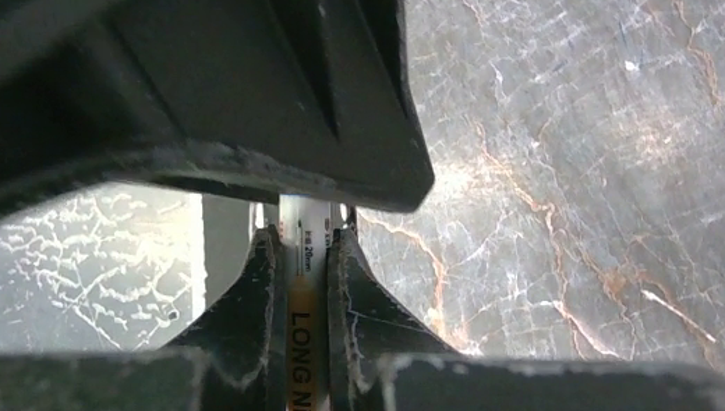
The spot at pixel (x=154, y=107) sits 2.7 inches from the camera.
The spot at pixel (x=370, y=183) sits 4.7 inches from the camera.
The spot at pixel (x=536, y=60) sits 12.8 inches from the camera.
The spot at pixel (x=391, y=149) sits 4.9 inches from the camera.
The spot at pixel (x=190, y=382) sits 1.3 inches from the camera.
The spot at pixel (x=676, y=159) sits 11.3 inches from the camera.
